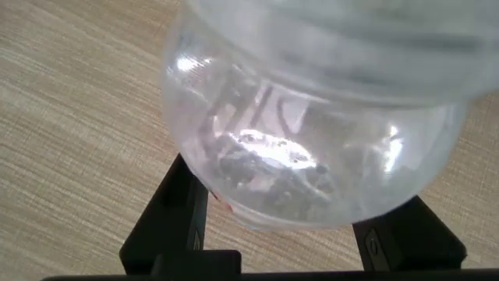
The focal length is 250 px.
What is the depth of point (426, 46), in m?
0.23
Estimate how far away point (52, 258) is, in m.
0.18
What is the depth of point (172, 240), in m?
0.07
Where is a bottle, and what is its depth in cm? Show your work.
Location: (321, 89)
Opposite edges: (164, 115), (465, 115)
Apparent size = 465 - 164 = 301 px
Physical size ≈ 25.9 cm
Distance = focal length · physical size / apparent size = 250 · 25.9 / 301 = 21.5 cm
